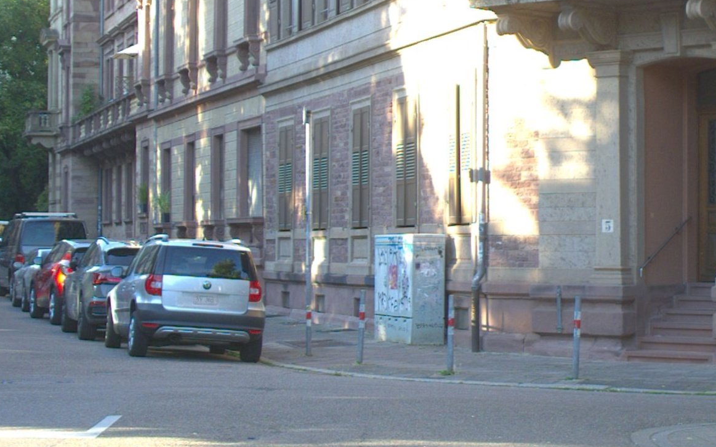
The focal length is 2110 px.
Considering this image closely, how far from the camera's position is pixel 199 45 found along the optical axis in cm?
5272

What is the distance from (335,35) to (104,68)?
38382 mm

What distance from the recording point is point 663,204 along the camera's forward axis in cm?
2769

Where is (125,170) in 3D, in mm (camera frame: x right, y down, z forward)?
(-8260, -1869, 74977)

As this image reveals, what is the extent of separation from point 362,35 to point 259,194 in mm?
9024

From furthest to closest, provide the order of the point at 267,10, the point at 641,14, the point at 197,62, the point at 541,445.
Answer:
the point at 197,62, the point at 267,10, the point at 641,14, the point at 541,445

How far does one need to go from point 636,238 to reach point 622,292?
72cm

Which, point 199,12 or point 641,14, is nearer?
point 641,14

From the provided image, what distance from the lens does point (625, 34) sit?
89.5 ft

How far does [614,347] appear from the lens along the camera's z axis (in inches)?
1084

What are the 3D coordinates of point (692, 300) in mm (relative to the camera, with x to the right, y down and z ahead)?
(4446, 1017, 28005)

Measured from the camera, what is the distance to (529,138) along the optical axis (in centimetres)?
2883

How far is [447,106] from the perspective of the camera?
105 feet

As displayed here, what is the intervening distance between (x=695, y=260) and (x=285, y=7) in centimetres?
1674

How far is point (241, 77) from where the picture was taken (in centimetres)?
4721

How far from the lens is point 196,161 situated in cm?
5255

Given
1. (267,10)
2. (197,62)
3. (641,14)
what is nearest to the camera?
(641,14)

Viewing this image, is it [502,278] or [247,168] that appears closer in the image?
[502,278]

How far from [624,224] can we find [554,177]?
4.62 feet

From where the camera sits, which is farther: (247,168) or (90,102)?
(90,102)

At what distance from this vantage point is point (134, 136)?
63685mm

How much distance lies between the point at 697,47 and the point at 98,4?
51.5m

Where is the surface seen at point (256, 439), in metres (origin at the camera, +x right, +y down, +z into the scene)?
(-0.77, 1.62, 15.88)
